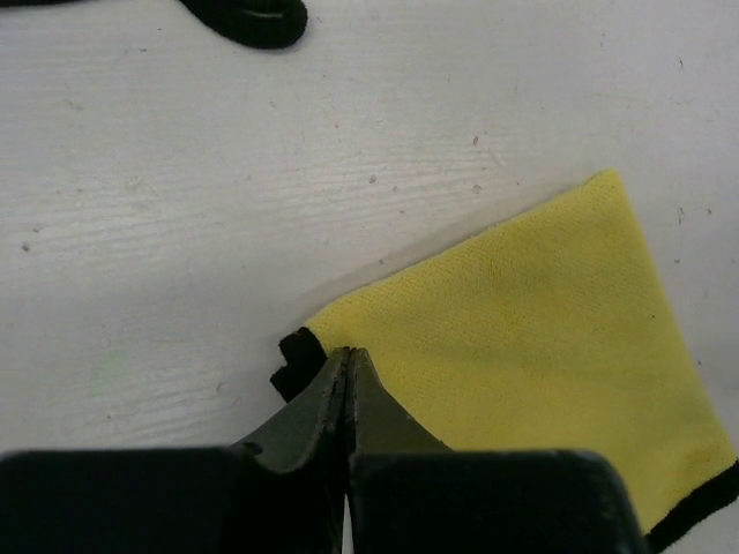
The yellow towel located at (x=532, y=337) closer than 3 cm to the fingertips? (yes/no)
No
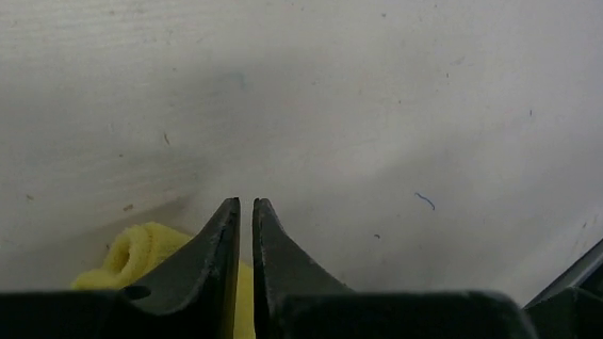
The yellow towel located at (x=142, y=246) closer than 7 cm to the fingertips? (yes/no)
Yes
